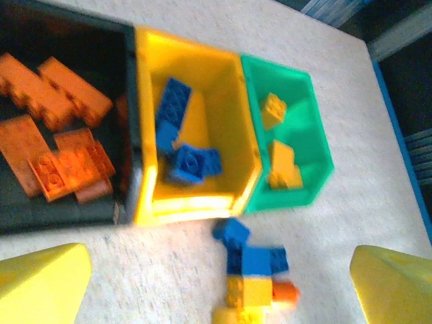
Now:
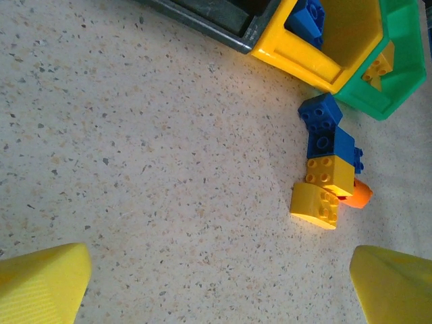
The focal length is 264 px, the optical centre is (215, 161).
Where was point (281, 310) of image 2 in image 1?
out of view
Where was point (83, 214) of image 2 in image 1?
out of view
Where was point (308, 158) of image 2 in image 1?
[227, 276]
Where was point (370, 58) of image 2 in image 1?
[260, 182]
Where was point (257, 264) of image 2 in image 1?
out of view
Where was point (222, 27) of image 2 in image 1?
[94, 221]
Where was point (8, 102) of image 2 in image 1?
out of view
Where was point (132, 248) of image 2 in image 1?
out of view
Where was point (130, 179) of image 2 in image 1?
out of view
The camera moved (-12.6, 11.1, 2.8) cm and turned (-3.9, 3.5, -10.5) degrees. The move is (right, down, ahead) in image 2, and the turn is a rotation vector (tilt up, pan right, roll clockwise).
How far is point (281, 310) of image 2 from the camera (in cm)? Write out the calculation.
In image 1: out of view, so can't triangulate
Estimated depth ≈ 23.1 cm
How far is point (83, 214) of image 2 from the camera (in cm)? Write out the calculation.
In image 1: out of view, so can't triangulate
Estimated depth ≈ 14.9 cm
